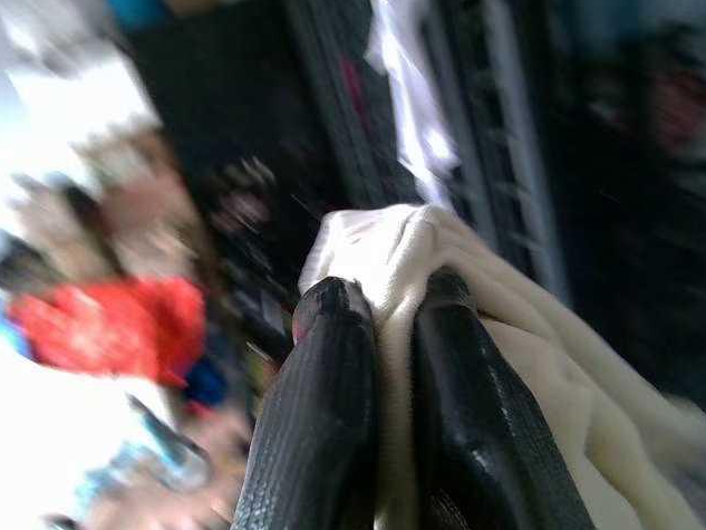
The cloth at [442, 253] — depth in centimeters?

Close to 9.4 cm.

At what distance from the camera does pixel [574, 325] appear in centimeters?

Pixel [574, 325] sits about 12.1 cm away.

What is the true 3D distance from the cloth at [442, 253] to pixel [418, 513] in centimeters?

Close to 4.9 cm.

Tell me how far into the scene pixel [427, 503] sits, measured from the camera. [centimeters]

6.2 cm.

